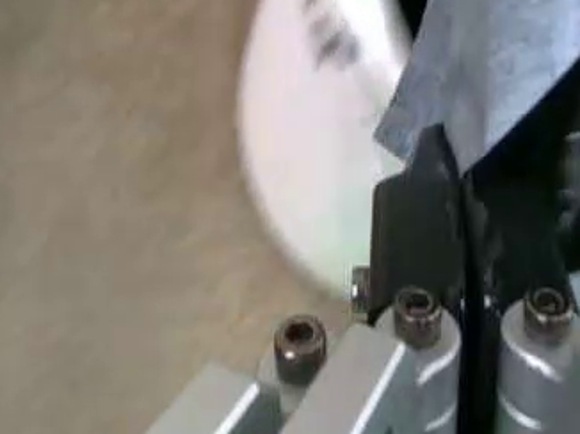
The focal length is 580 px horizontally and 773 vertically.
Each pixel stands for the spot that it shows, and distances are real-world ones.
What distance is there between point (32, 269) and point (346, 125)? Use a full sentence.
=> Measured in 3D, the distance from point (32, 269) to point (346, 125) is 23.3 cm.
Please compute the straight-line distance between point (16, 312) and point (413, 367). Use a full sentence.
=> From point (16, 312) to point (413, 367) it is 33.4 cm.
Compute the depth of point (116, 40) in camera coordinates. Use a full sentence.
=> The image puts point (116, 40) at a depth of 39.9 cm.
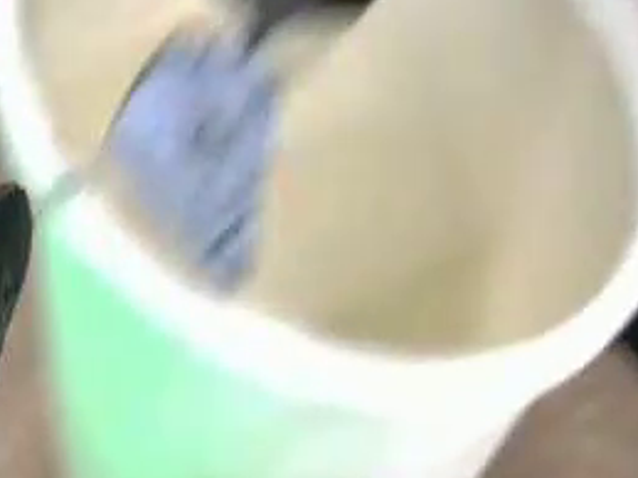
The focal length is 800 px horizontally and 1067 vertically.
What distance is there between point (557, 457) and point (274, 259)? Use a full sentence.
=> Measured in 3D, the distance from point (557, 457) to point (274, 259) is 22.5 cm.
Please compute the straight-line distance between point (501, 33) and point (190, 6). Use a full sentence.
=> From point (501, 33) to point (190, 6) it is 15.3 cm.
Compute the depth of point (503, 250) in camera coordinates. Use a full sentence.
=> The image puts point (503, 250) at a depth of 38.3 cm.
